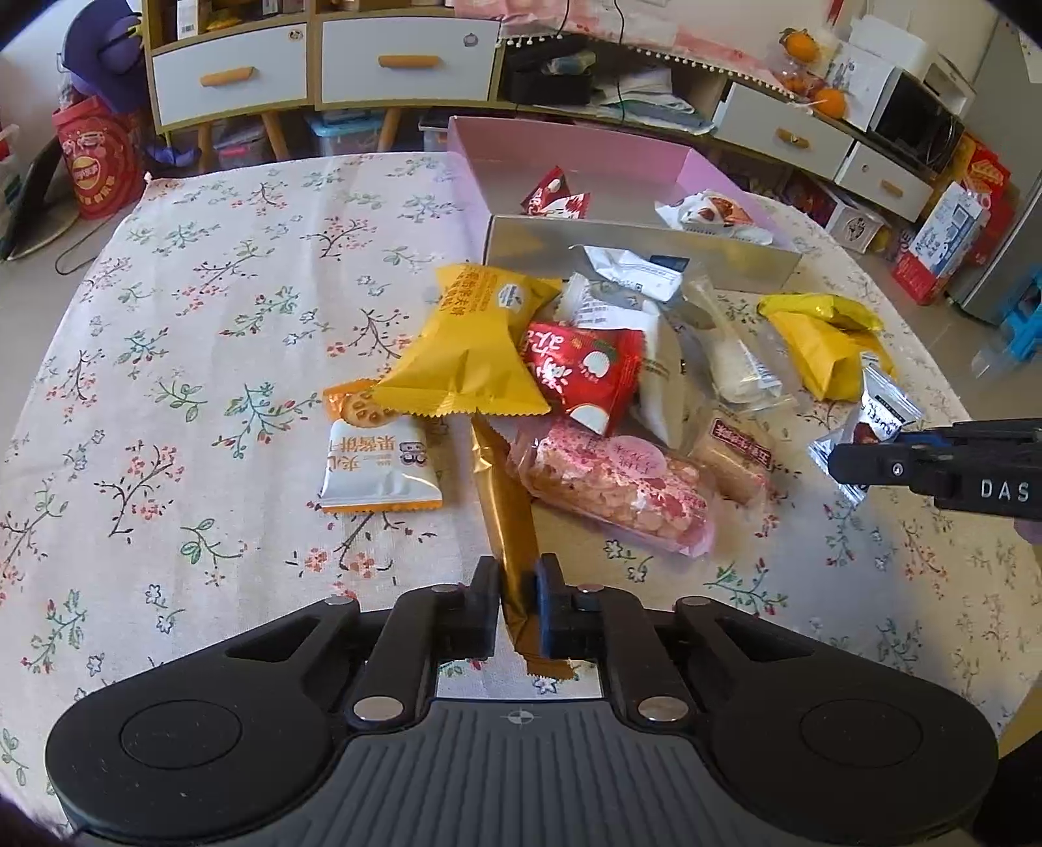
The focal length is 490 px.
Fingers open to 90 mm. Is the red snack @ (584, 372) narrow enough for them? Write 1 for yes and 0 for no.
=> 1
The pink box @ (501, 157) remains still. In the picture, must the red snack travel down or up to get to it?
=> Up.
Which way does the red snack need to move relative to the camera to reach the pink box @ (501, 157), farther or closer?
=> Farther.
